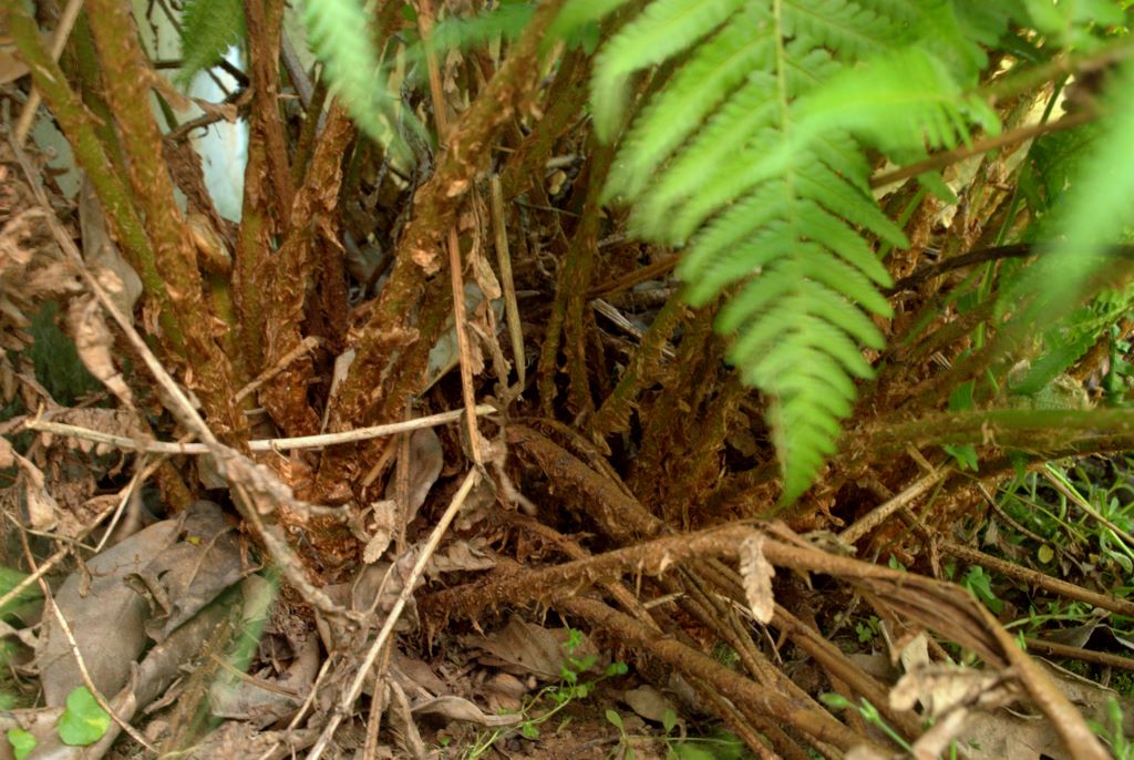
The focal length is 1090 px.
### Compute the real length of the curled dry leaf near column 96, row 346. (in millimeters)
44 millimeters.

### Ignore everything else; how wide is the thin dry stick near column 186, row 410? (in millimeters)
7 millimeters.

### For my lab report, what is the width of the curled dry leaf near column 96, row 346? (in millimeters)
14 millimeters.

